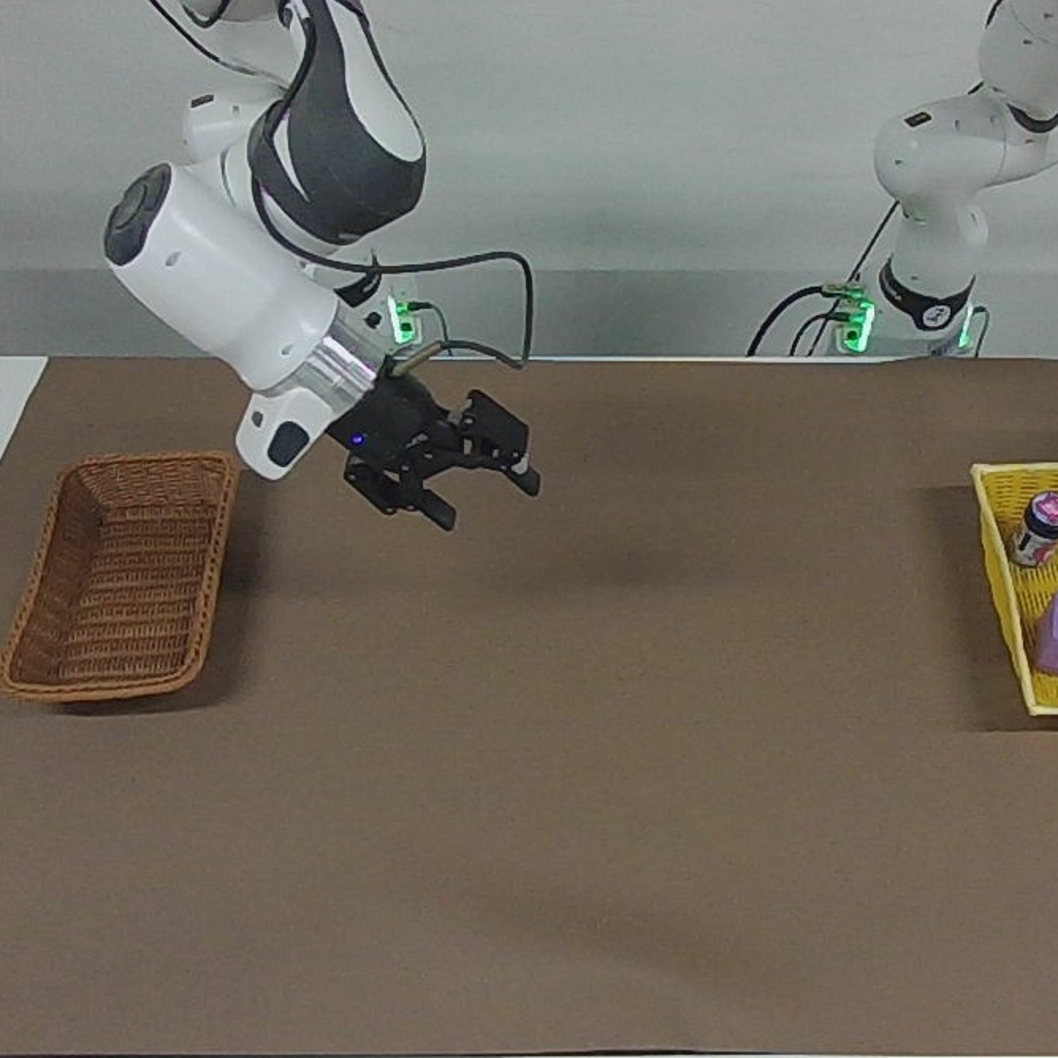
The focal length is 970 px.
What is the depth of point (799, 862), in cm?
87.2
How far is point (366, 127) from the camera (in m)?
0.609
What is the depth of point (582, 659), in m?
0.991
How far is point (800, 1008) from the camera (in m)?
0.796
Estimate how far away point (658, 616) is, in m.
1.022
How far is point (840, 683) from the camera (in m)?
0.980
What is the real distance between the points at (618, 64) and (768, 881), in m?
1.301
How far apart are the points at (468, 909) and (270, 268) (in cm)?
54.7
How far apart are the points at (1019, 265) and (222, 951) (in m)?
1.815
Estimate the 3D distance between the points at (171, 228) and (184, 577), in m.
0.528
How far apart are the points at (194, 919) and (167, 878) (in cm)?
4.7
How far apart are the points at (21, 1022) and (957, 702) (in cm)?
87.3
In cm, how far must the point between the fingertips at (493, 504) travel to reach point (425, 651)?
24.9
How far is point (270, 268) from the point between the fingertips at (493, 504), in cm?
27.1
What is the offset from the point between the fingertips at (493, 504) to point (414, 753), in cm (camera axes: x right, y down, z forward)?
-9.0, 23.4, 11.6
